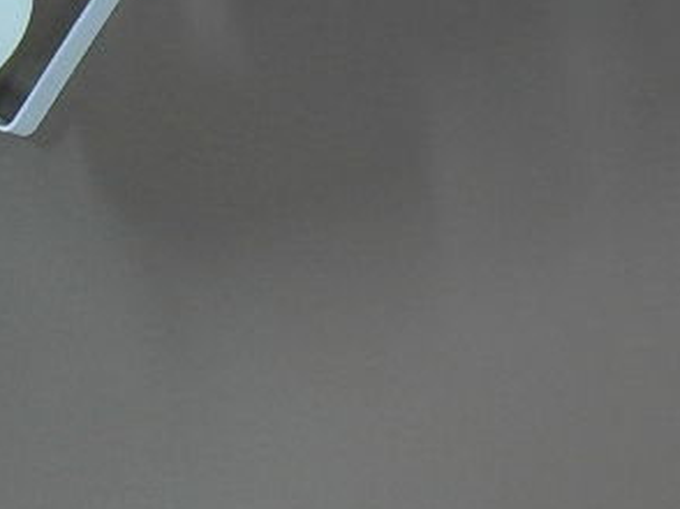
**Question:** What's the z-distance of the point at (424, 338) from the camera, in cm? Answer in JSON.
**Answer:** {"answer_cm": 37.1}

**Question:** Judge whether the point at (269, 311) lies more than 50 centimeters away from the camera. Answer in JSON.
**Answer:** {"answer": false}

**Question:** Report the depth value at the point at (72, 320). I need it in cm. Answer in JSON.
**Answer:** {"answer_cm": 39.8}

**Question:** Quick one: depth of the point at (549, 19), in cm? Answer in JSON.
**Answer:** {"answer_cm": 36.5}

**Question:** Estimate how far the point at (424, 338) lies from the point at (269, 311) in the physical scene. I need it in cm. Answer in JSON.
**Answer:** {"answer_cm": 5.5}

